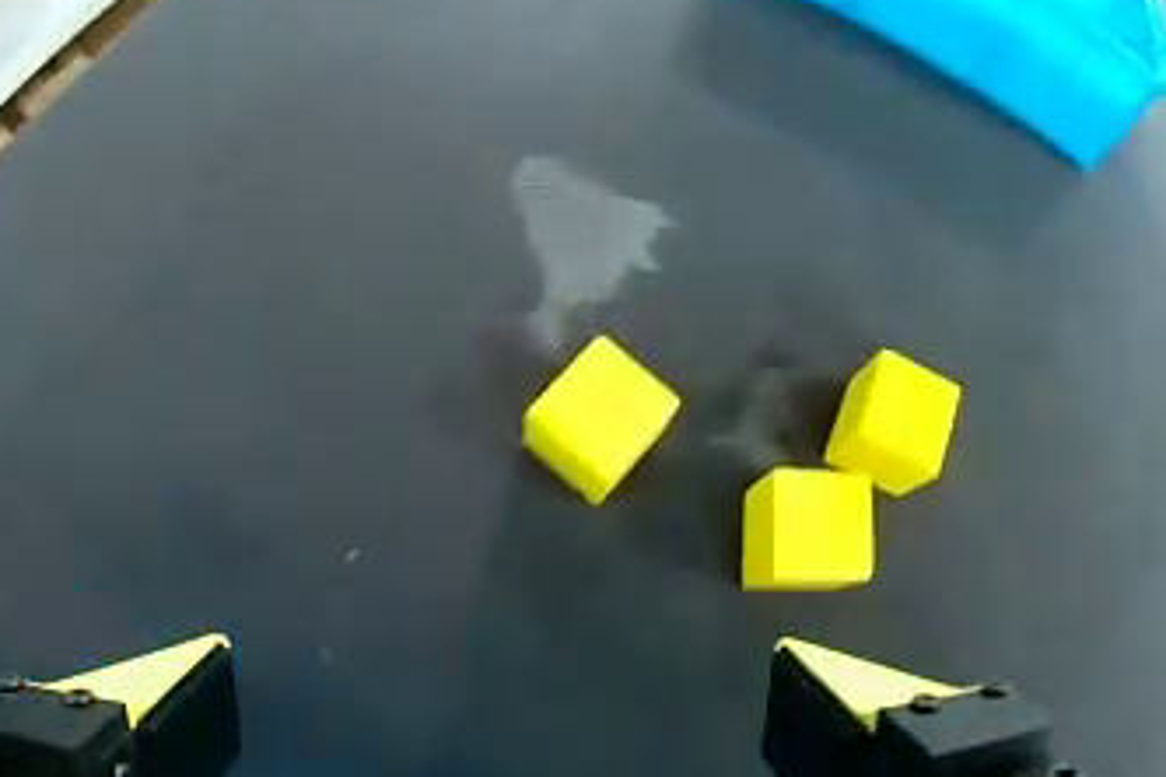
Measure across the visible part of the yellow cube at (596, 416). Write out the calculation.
Actual size ≈ 3.2 cm
Edge pixels: (553, 379), (643, 457)
Size in pixels = √((643 - 553)² + (457 - 379)²) = 119 px
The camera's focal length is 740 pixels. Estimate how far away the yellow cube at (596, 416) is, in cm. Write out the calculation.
Depth = focal length × actual size / size in pixels = 740 × 3.2 / 119 = 19.9 cm
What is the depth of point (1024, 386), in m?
0.23
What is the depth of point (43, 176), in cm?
27.2
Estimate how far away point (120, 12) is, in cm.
128.3
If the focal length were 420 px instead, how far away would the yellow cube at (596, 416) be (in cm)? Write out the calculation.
Depth = focal length × actual size / size in pixels = 420 × 3.2 / 119 = 11.3 cm
